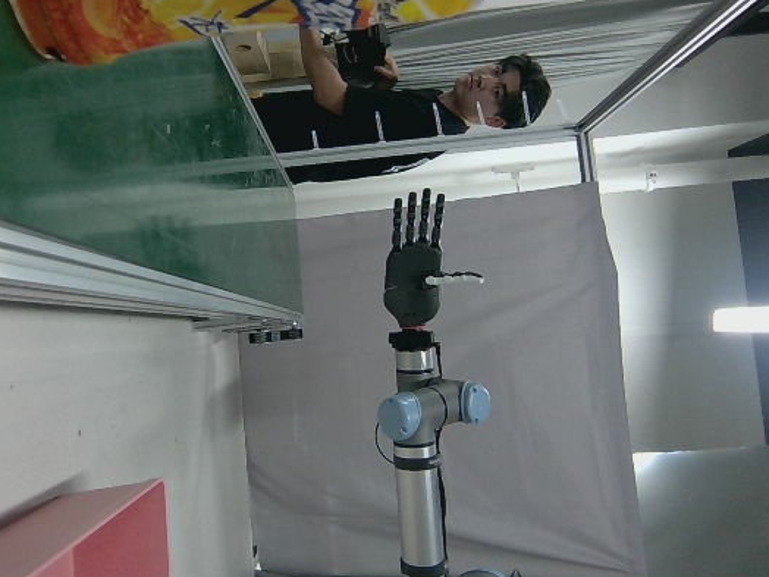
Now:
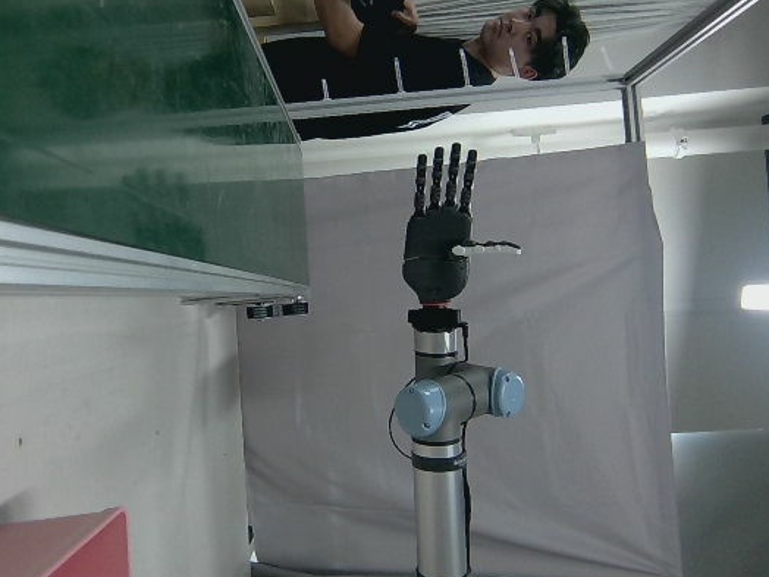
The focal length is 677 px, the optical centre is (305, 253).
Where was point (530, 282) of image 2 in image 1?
[501, 308]
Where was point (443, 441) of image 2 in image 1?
[420, 443]
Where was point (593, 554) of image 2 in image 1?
[565, 554]
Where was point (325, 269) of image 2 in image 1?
[317, 299]
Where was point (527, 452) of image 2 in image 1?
[503, 462]
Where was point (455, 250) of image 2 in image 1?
[428, 280]
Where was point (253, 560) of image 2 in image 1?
[257, 568]
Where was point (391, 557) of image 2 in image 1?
[382, 561]
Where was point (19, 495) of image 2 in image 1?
[79, 474]
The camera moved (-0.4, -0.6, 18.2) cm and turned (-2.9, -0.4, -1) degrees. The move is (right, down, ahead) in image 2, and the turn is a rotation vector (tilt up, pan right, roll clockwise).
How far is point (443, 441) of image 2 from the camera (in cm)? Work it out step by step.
Same point in image 1: (420, 443)
Lens distortion: small
With the camera's turn undone = (420, 443) rotated by (2.9, 0.4, 1) degrees = (420, 409)
Disparity in y = 409 - 441 = -32 px
Pixels from centre = 409 - 253 = 156 px
Depth = (focal length * move down - pixels from centre * move ahead) / disparity = (677 * (-0.6) - 156 * 18.2) / (-32) = (-406.2 - 2839.2) / (-32) = -3245.4 / (-32) = 101.4 cm
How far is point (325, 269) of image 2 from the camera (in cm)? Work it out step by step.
Same point in image 1: (317, 299)
Lens distortion: small
With the camera's turn undone = (317, 299) rotated by (2.9, 0.4, 1) degrees = (321, 265)
Disparity in x = 321 - 325 = -4 px, too small to triangulate
Depth by eye: about 153.3 cm
